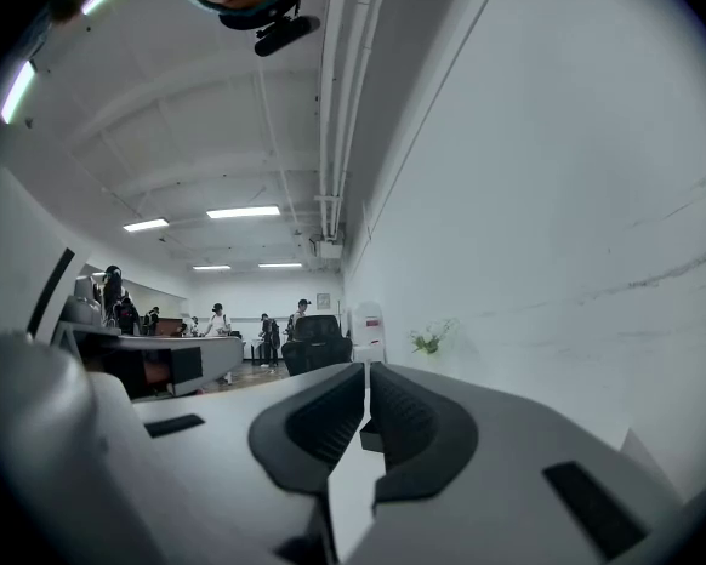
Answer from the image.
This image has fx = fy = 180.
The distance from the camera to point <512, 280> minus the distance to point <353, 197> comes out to -265 cm.
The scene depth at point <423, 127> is 79 cm.
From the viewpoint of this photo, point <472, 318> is 59 cm away.
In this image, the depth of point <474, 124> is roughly 45 cm.
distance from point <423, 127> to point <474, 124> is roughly 44 cm
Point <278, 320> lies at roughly 510 cm from the camera.
